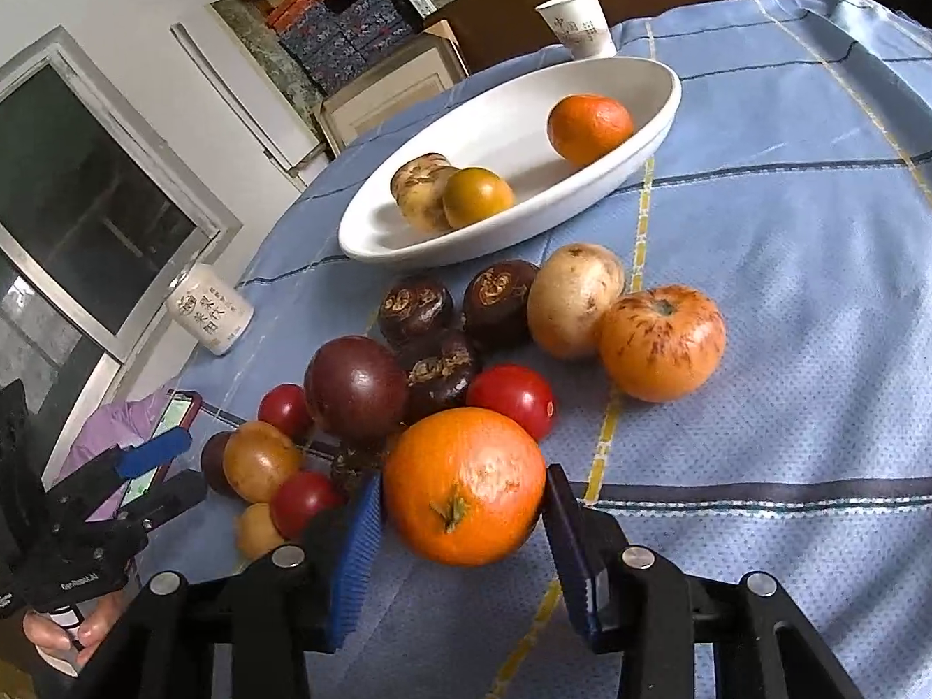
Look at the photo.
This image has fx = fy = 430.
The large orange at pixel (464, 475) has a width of 4 centimetres.
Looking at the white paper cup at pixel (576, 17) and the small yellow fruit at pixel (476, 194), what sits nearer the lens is the small yellow fruit.
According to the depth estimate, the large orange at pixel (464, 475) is 10 centimetres from the camera.
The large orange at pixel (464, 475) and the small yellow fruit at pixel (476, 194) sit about 15 centimetres from each other.
